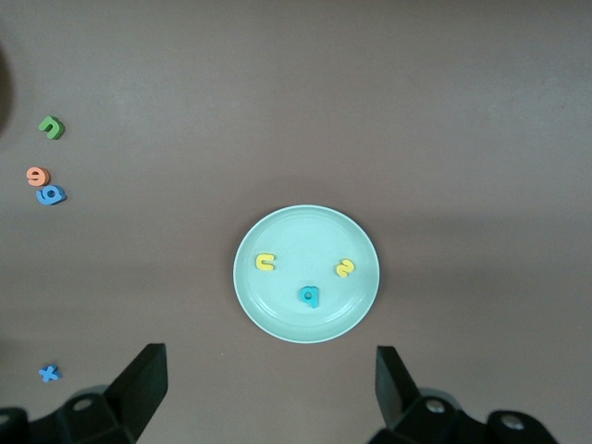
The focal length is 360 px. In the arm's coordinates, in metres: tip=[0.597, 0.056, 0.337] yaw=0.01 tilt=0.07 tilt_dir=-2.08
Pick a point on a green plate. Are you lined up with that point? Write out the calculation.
Green plate: at (305, 231)
Spot straight below the gripper: (295, 225)
Offset right in the image ≈ 0.013 m
Offset up in the image ≈ -0.010 m
Image right, in the arm's axes = (cos(yaw), sin(yaw)) = (cos(0.01), sin(0.01)) = (1.000, 0.010)
Image up, in the arm's axes = (-sin(yaw), cos(yaw)) = (-0.010, 1.000)
Move = offset right × image right + offset up × image up = 0.013 × (1.000, 0.010) + (-0.010) × (-0.010, 1.000) = (0.013, -0.010) m
Goal = tip + move = (0.597, 0.056) + (0.013, -0.010) = (0.610, 0.046) m
Length of the move = √(0.013² + (-0.010)²) = 0.016 m
Lined up (within 0.02 m)? 0.016 < 0.02, so yes
